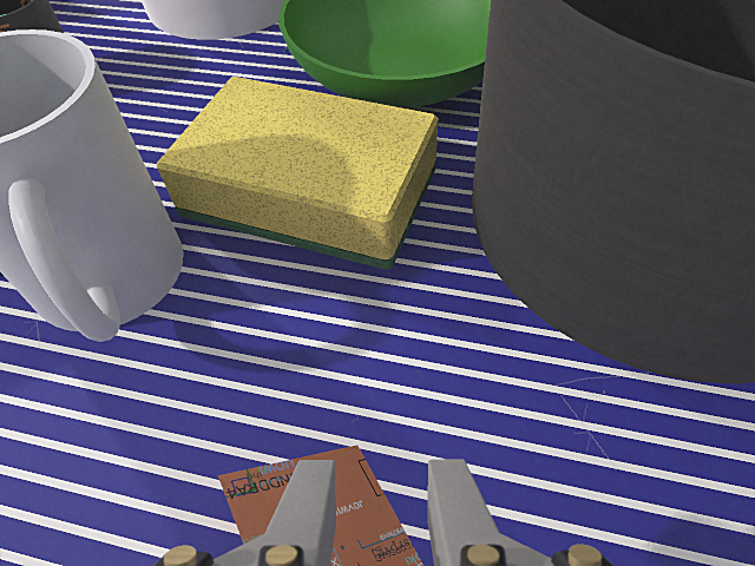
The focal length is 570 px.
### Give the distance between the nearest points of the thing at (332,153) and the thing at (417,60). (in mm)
10 mm

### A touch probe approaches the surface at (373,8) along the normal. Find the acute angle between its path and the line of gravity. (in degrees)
42 deg

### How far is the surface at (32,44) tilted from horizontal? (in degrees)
90 deg

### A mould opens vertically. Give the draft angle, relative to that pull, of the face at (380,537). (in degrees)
54 deg

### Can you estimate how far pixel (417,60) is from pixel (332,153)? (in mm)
133 mm

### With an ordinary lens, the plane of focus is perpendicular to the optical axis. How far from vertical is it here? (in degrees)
53 deg

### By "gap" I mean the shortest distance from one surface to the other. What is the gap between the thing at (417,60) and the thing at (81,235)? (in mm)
104 mm

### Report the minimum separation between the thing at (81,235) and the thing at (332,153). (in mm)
8 mm

